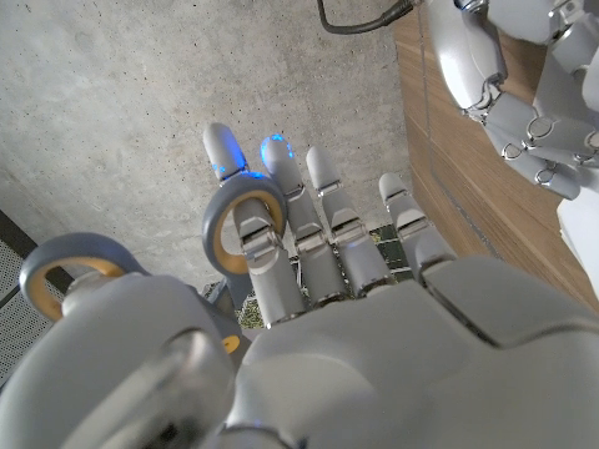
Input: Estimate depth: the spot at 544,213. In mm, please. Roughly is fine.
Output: 323
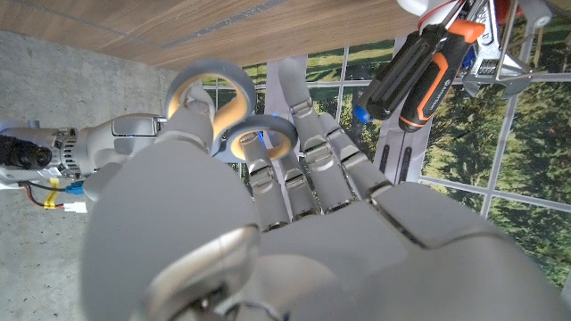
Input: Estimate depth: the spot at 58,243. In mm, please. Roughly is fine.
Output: 582
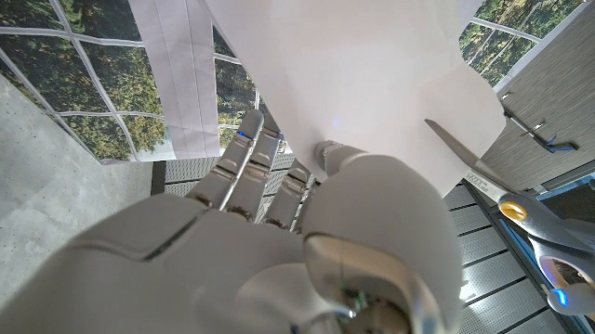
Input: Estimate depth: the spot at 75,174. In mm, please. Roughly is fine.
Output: 745
